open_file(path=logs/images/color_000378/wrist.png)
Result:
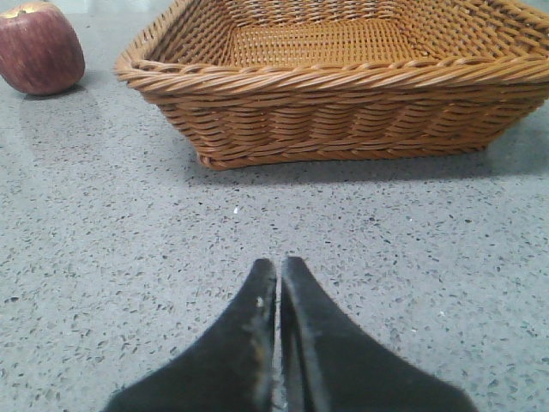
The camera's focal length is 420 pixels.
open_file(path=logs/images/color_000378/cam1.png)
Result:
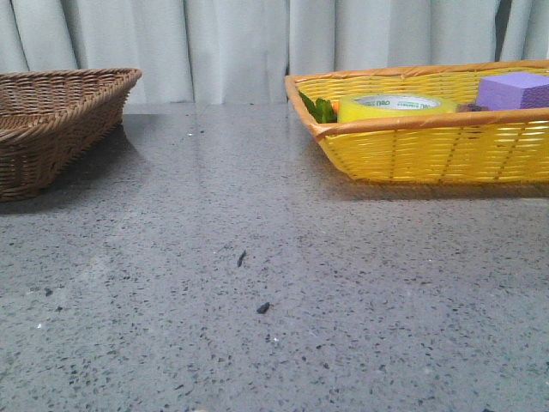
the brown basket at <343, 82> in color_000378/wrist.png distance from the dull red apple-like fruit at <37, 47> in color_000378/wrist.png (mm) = 257
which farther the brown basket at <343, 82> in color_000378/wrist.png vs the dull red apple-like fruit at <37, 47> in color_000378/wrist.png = dull red apple-like fruit
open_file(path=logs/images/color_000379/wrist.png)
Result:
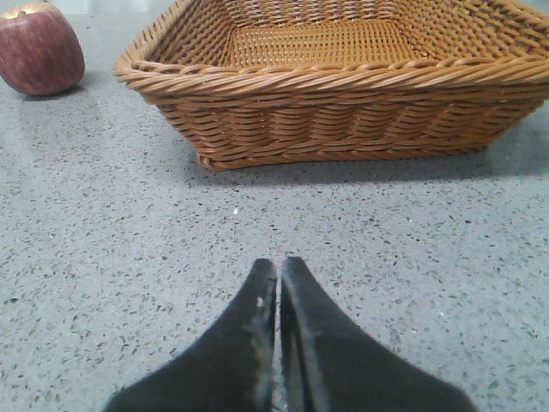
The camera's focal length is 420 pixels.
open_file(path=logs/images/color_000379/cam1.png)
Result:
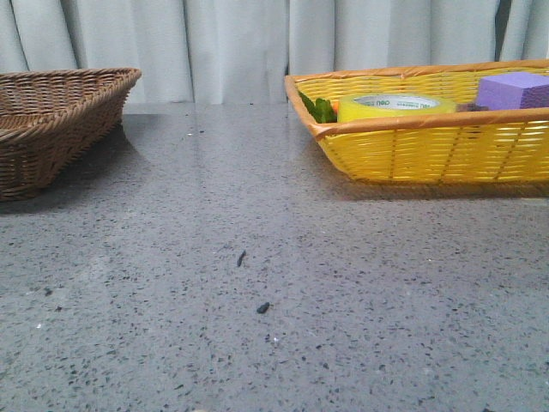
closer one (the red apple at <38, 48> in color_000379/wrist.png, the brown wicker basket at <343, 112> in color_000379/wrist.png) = brown wicker basket
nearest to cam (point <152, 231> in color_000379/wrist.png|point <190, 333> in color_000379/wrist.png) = point <190, 333> in color_000379/wrist.png
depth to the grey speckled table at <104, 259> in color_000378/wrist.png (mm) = 195
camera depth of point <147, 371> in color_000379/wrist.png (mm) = 148
